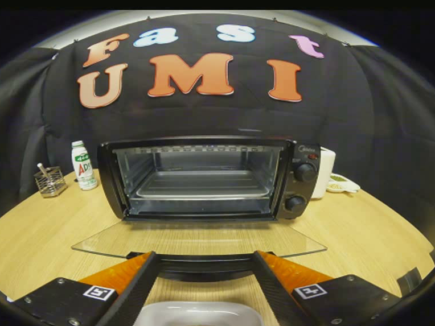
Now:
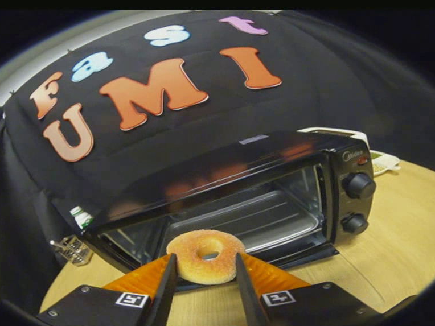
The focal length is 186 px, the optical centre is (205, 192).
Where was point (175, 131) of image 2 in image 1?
[190, 109]
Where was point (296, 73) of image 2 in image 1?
[320, 97]
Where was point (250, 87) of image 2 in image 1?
[271, 96]
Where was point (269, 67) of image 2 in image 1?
[299, 85]
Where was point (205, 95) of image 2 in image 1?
[231, 90]
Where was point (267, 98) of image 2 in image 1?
[280, 108]
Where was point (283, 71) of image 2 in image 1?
[309, 92]
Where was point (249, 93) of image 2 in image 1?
[267, 100]
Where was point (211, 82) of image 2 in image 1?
[243, 81]
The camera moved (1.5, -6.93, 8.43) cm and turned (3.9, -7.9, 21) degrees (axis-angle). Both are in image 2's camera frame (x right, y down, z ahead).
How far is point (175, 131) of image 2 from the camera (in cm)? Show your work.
Same point in image 1: (190, 109)
Lens distortion: too large to triangulate
Estimated depth ≈ 67.4 cm
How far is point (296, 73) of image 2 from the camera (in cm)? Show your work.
Same point in image 1: (320, 97)
Lens distortion: too large to triangulate
Estimated depth ≈ 53.2 cm
